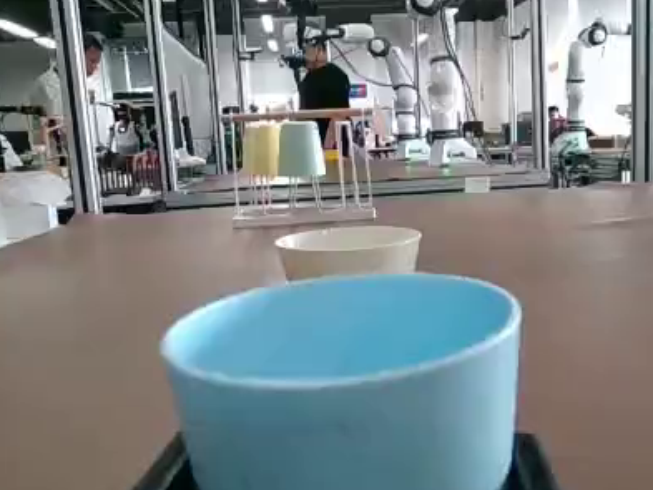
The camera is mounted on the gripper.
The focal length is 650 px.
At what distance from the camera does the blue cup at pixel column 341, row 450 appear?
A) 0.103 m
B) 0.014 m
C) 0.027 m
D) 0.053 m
A)
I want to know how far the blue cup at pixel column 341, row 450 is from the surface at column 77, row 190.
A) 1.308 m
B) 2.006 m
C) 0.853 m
A)
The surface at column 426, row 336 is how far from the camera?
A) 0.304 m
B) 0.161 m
B)
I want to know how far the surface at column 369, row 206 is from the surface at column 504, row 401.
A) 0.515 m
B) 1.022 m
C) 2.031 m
B)
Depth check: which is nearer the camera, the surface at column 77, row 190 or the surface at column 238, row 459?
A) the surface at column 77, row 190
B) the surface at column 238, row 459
B)
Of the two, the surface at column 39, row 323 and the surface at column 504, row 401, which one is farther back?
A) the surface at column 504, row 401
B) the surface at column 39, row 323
B)
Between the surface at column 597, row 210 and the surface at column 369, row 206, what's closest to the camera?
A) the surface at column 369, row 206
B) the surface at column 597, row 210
B)
